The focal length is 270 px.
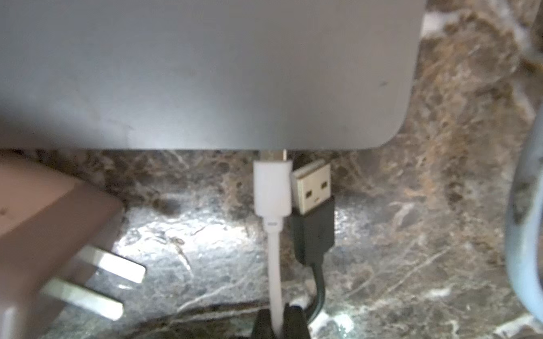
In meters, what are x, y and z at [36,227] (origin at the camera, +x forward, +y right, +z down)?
(0.071, -0.059, 0.014)

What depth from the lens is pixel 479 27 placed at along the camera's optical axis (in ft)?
0.233

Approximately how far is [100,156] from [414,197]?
105 mm

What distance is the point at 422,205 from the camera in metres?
0.093

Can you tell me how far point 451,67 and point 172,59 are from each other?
0.075 meters

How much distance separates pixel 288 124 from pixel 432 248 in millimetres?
73

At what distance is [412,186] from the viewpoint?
3.54 inches

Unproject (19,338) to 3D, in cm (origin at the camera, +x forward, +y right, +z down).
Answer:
(6.5, -5.8, 3.7)

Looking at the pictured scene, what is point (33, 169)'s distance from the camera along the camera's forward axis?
0.083 metres

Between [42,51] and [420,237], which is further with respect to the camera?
[420,237]

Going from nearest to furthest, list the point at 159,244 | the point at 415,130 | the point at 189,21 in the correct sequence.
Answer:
the point at 189,21, the point at 415,130, the point at 159,244

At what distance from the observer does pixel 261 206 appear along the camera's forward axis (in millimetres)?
78

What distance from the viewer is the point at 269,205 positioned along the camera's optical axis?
0.078 m

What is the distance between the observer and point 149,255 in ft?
0.345

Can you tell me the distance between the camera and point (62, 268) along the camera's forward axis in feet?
0.227

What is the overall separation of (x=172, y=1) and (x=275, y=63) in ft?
0.085

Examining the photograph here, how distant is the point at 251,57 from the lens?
0.213 feet

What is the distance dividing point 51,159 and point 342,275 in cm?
10.9

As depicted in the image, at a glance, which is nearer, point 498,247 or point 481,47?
point 481,47

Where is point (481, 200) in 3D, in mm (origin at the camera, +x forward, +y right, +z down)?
(91, 73, 10)

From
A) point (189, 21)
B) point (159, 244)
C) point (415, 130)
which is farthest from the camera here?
point (159, 244)

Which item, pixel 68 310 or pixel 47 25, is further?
pixel 68 310

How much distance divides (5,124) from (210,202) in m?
0.058
